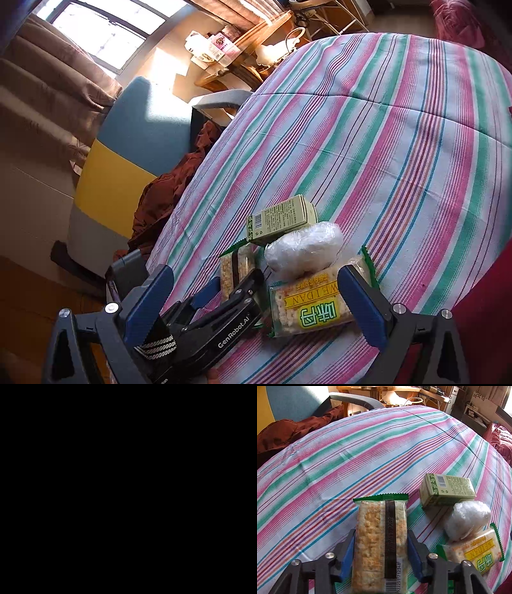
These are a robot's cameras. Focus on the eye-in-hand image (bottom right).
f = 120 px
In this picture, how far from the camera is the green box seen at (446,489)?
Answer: Somewhere near 122 millimeters.
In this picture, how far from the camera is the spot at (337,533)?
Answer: Somewhere near 116 millimeters.
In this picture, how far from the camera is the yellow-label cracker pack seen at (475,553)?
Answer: Somewhere near 90 millimeters.
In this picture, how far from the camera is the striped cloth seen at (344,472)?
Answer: Somewhere near 162 millimeters.
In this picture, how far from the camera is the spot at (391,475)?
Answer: Somewhere near 165 millimeters.
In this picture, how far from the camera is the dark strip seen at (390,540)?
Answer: Somewhere near 96 millimeters.
